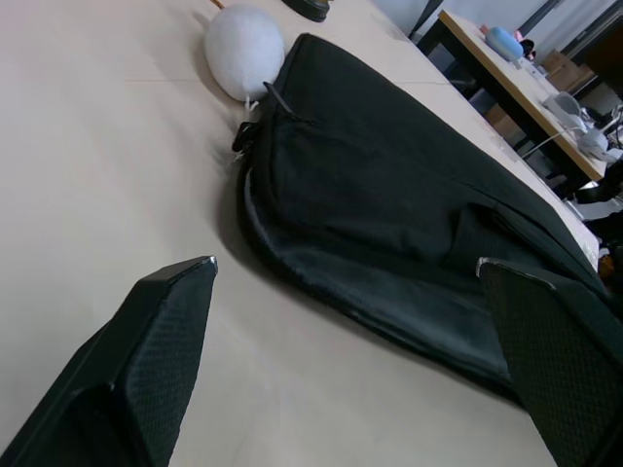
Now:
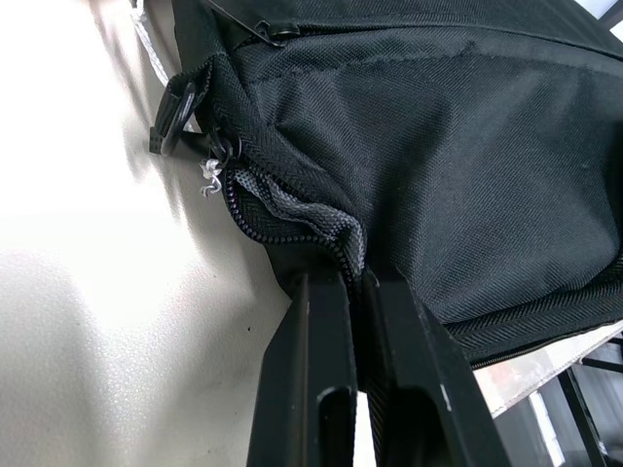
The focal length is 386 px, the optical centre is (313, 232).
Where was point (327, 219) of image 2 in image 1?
moved
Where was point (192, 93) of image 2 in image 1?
moved
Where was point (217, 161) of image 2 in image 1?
moved
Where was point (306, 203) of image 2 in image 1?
moved
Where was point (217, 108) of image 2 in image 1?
moved
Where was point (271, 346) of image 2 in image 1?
on the gripper
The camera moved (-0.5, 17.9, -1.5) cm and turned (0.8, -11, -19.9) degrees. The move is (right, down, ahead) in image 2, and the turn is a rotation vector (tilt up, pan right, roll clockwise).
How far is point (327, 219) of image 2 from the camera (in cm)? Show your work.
Match in image 1: it moved, so can't triangulate
Estimated depth ≈ 8.2 cm
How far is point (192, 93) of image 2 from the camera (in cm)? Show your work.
Match in image 1: it moved, so can't triangulate
Estimated depth ≈ 9.2 cm
